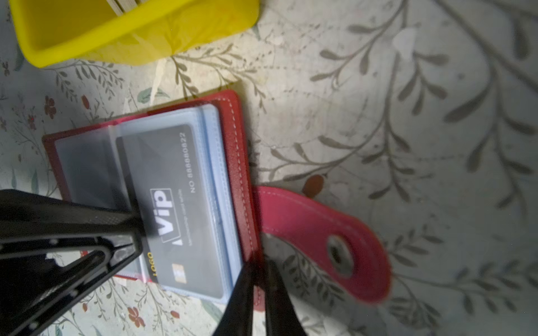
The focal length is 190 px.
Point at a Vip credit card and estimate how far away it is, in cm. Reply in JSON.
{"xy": [159, 155], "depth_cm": 8.9}
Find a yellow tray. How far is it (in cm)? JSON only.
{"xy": [64, 29], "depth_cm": 7.7}
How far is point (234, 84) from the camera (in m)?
0.09
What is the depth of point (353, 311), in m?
0.08
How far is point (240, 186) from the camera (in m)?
0.08
